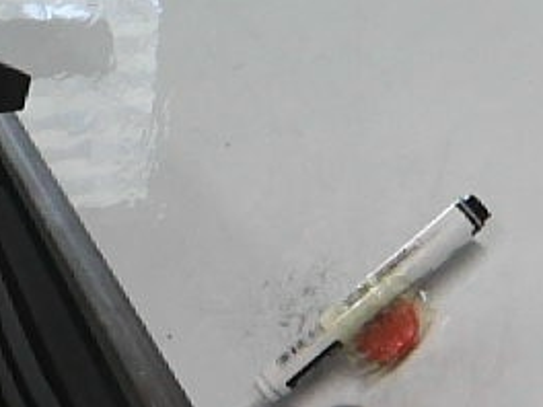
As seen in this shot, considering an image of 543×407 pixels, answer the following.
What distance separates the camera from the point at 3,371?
31.48 inches

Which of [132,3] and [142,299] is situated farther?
[132,3]

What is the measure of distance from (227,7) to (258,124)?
4.90 inches

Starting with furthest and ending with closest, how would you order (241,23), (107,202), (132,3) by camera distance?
(132,3) → (241,23) → (107,202)

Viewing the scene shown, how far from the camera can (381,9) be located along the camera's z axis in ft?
1.81

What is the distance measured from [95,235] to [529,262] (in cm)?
26.2

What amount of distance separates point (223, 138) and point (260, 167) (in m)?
0.04

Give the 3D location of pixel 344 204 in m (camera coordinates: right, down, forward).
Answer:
(0.034, 0.000, 0.473)

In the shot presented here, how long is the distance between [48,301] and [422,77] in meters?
0.35

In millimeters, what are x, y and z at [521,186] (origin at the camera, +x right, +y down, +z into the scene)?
(106, -7, 422)

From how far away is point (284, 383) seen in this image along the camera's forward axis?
426 mm

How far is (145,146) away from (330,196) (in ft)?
0.51

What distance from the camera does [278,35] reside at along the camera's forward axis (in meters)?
0.59

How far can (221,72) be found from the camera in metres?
0.60

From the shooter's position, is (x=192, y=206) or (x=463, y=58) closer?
(x=463, y=58)

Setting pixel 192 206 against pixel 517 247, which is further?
pixel 192 206

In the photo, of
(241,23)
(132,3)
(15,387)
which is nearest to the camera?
(241,23)

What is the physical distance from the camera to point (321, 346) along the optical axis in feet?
1.39

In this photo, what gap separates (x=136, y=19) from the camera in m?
0.69

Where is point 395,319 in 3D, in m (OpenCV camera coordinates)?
(0.052, 0.048, 0.414)

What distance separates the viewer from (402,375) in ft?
1.30

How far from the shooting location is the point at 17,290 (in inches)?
30.71

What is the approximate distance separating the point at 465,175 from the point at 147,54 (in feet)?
0.94
